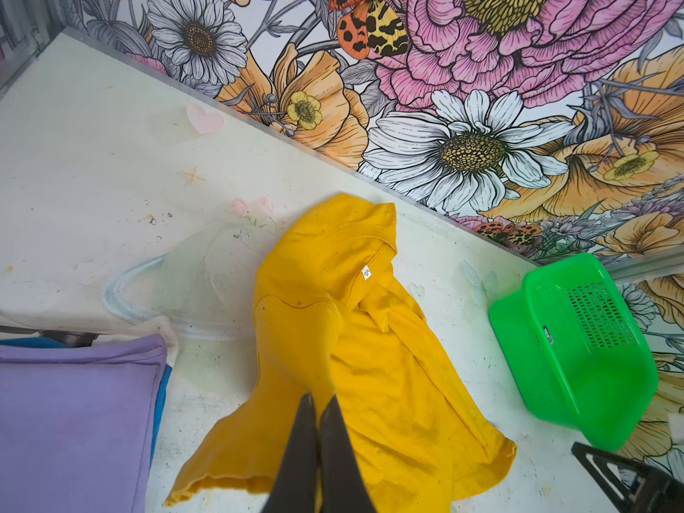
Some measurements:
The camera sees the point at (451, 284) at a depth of 562 millimeters.
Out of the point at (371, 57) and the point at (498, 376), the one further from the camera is the point at (498, 376).
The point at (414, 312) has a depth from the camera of 467 millimeters.
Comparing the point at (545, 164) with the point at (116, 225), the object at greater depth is the point at (545, 164).
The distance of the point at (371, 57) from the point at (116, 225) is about 371 millimeters.
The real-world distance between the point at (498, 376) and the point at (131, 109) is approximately 694 millimeters.
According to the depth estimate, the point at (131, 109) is 347 millimeters from the camera.
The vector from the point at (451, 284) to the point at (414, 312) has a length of 135 millimeters.
